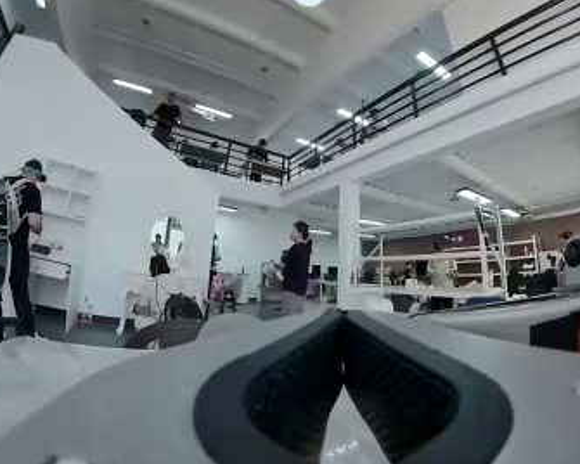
**Question:** Can you tell how far the point at 556,26 is from the camera?
**Answer:** 1.32 meters

**Question:** Where along the depth axis is the point at 475,6, counting from the camera?
**Answer:** 2.15 meters

**Question:** What's the distance from my viewpoint to the point at 433,38?
**Answer:** 4.30 meters

**Question:** How far are the point at 433,38 and the point at 120,137 from each other?
**Answer:** 6.45 meters

**Question:** Please determine how far apart the point at 270,203 and the point at 175,258 are.
**Answer:** 2.83 meters

**Question:** How far is the point at 264,2 from where the picture was taken?
**Answer:** 4.30 meters

**Question:** Estimate depth: the point at 270,203.
**Answer:** 6.02 meters

**Question:** What's the range from the camera to the point at 175,258?
**Answer:** 3.65 meters

